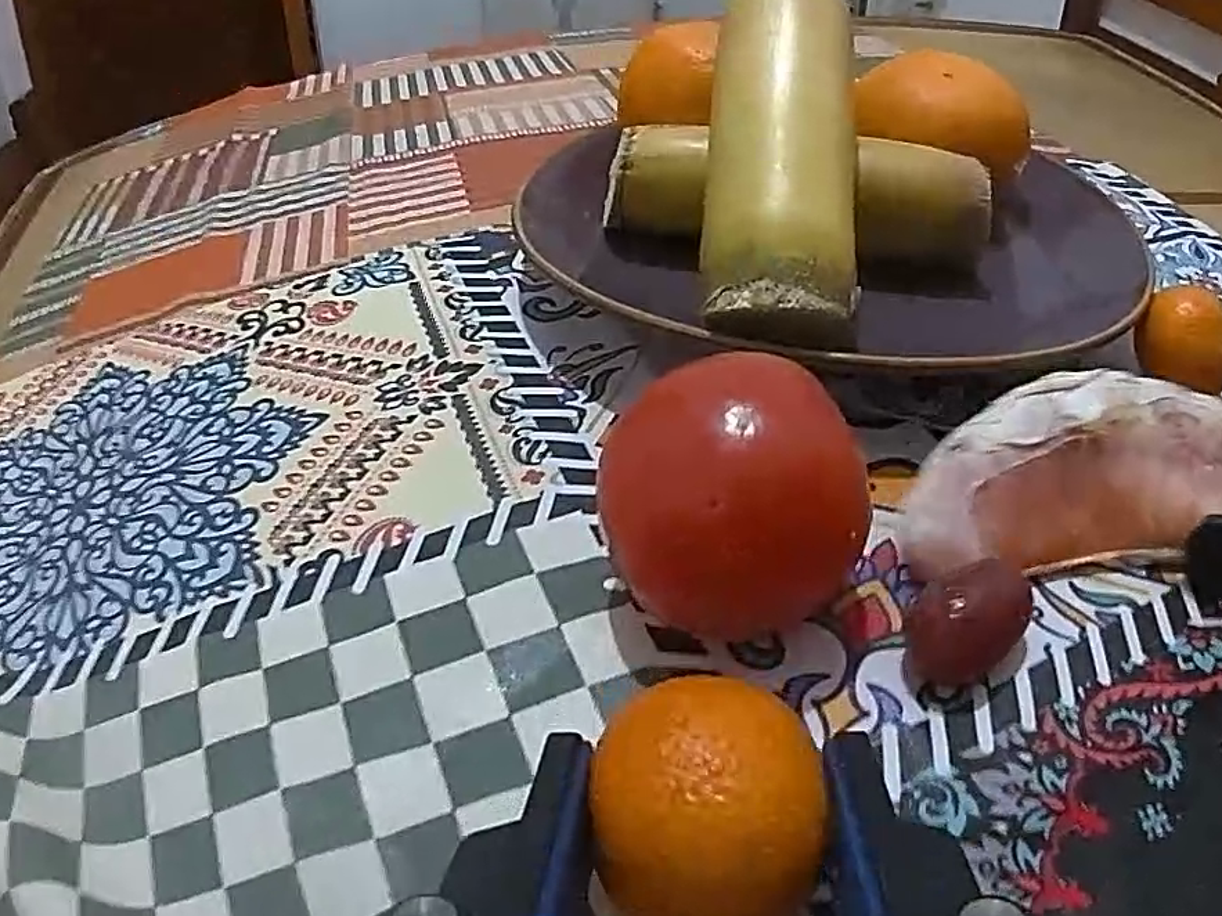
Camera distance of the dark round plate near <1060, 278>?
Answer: about 23.6 centimeters
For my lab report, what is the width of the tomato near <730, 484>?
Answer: about 4.4 centimeters
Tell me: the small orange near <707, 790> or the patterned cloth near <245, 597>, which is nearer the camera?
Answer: the small orange
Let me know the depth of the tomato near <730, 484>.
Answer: about 12.9 centimeters
